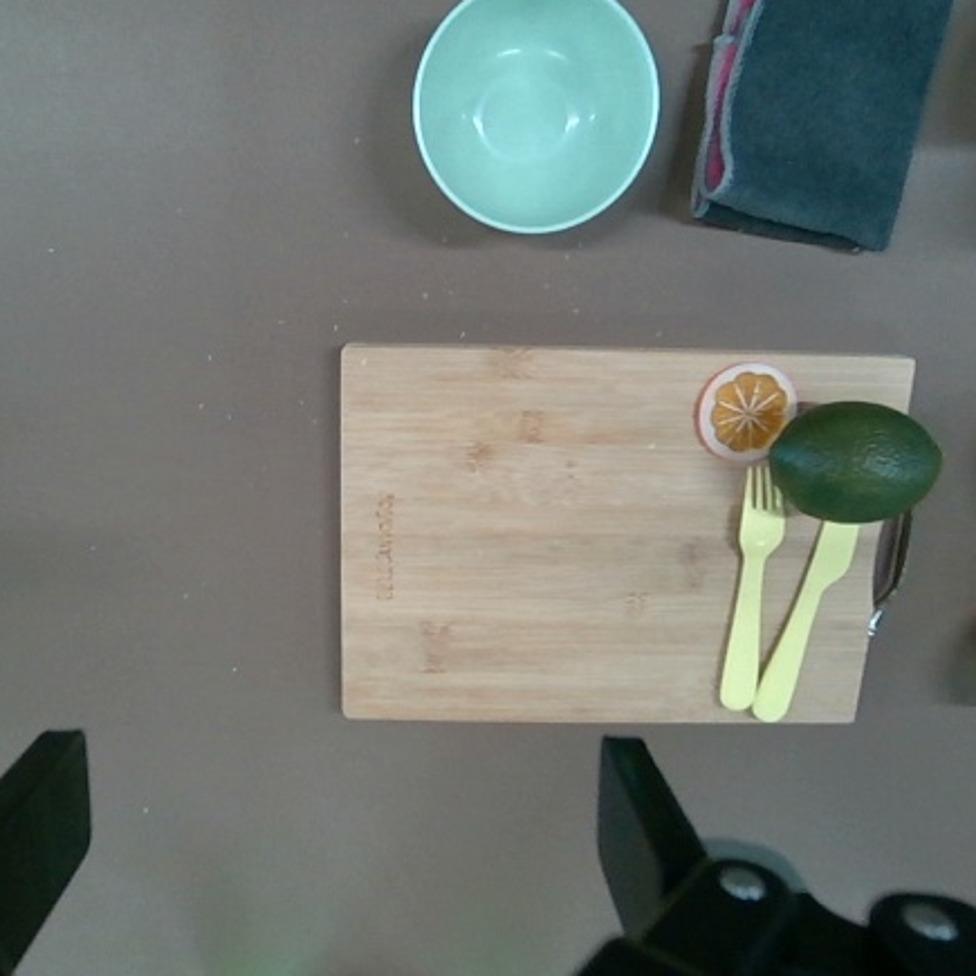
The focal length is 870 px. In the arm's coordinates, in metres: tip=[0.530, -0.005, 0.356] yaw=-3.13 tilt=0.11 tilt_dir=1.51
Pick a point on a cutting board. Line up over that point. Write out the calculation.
Cutting board: pixel (541, 514)
Spot straight below the gripper: (389, 407)
Offset right in the picture ~ 0.089 m
Offset up in the picture ~ -0.066 m
Picture right, in the arm's axes = (cos(yaw), sin(yaw)) = (cos(-3.13), sin(-3.13)) = (-1.000, -0.012)
Picture up, in the arm's axes = (-sin(yaw), cos(yaw)) = (0.012, -1.000)
Move = offset right * picture right + offset up * picture up = 0.089 * (-1.000, -0.012) + (-0.066) * (0.012, -1.000) = (-0.090, 0.065) m
Goal = tip + move = (0.530, -0.005) + (-0.090, 0.065) = (0.440, 0.060) m
Distance to move = sqrt((-0.090)**2 + 0.065**2) = 0.111 m
Lined up before the move (within 0.02 m)? 0.111 >= 0.02, so no
